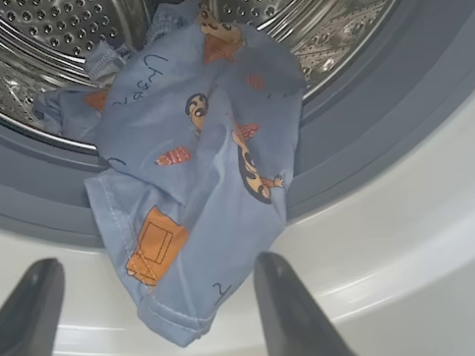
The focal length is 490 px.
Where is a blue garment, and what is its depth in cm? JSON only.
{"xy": [192, 123], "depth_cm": 25.3}
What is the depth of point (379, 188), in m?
0.259
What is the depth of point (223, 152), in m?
0.221
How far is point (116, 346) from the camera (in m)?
0.311
